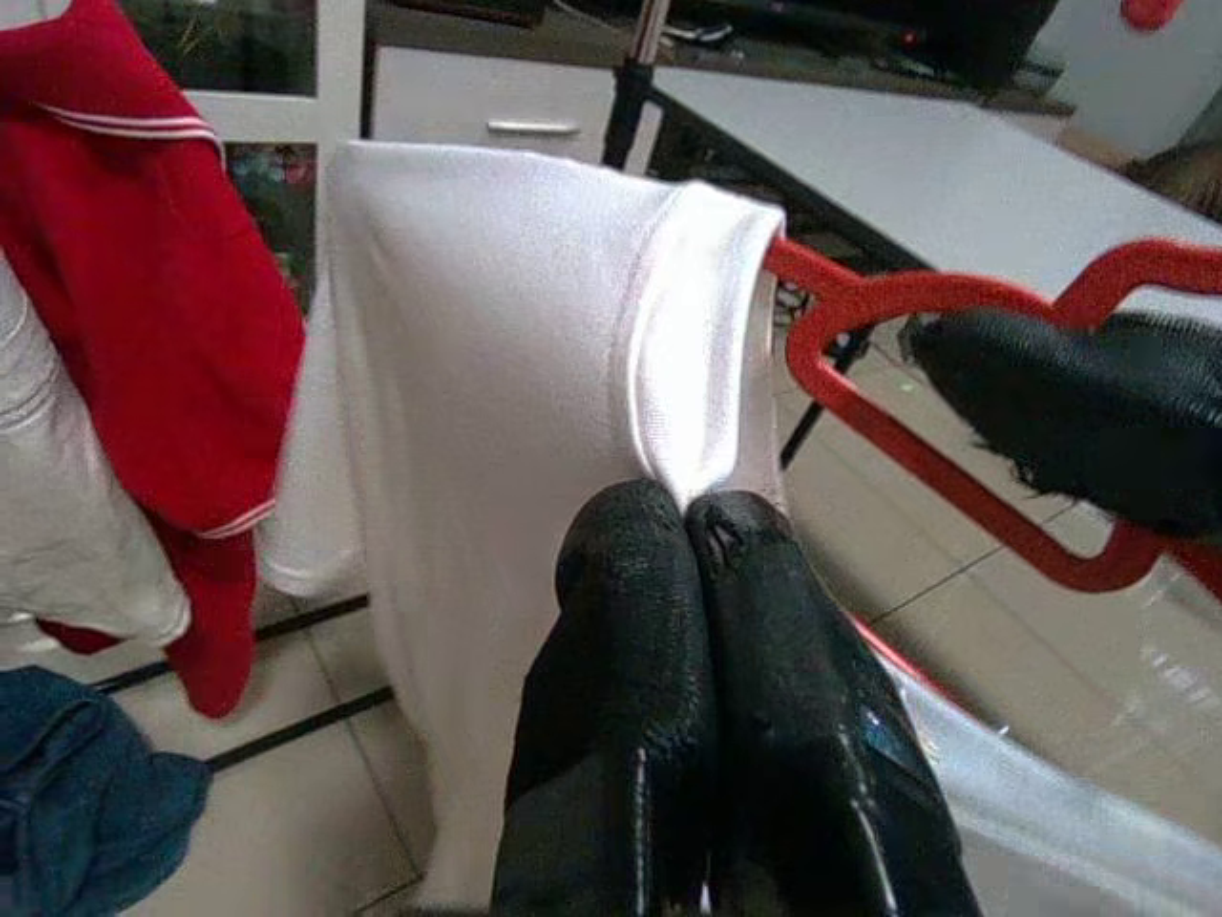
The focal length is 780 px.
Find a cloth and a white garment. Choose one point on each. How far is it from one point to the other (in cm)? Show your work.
Cloth: at (138, 253), depth ≈ 39.2 cm
White garment: at (83, 562), depth ≈ 49.2 cm
Difference in the image plane ≈ 19.6 cm
Depth difference = 49.2 - 39.2 = 10.0 cm
Straight-line distance = √(difference in the image plane² + depth difference²) = √(19.6² + 10.0²) = 22.0 cm
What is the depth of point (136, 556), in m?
0.522
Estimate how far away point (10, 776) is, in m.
0.734
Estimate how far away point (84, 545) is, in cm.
48.6
